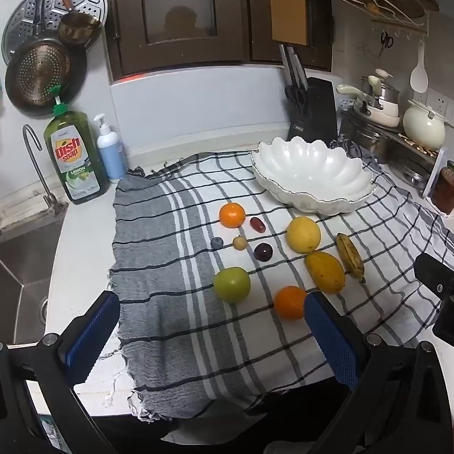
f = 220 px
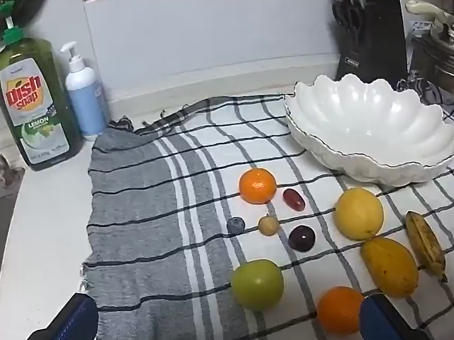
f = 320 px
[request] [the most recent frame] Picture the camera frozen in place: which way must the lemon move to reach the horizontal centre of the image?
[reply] left
